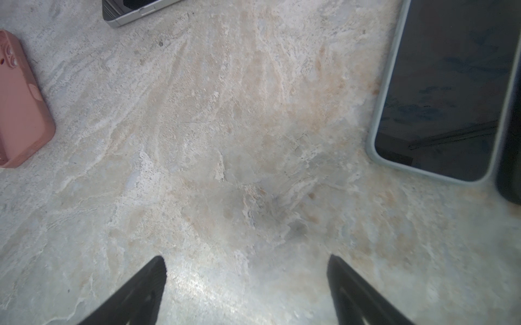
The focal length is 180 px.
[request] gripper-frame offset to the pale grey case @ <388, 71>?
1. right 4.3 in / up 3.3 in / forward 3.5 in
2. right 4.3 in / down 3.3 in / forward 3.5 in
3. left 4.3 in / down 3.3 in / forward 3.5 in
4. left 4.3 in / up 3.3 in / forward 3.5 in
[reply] 1. right 4.3 in / up 3.3 in / forward 3.5 in
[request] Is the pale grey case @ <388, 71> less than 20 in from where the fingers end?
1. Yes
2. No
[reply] 1. Yes
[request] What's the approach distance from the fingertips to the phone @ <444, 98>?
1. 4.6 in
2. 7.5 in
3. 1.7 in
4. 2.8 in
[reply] 4. 2.8 in
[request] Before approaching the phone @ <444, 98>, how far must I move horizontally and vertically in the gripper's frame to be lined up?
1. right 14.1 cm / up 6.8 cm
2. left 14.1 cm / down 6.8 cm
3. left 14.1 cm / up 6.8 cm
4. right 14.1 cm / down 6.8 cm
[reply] 1. right 14.1 cm / up 6.8 cm
